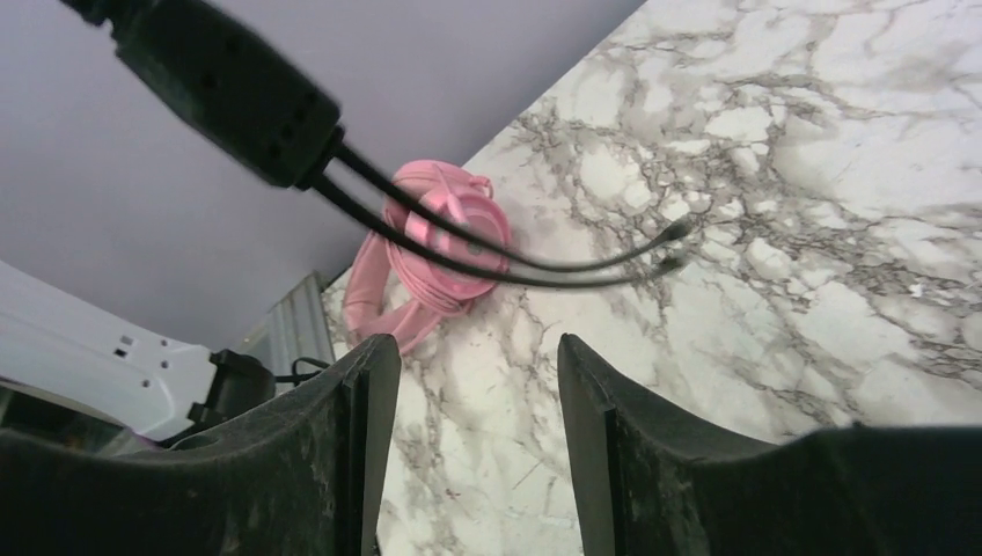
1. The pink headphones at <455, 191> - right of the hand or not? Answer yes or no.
no
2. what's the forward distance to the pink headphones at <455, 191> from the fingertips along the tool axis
about 26.3 cm
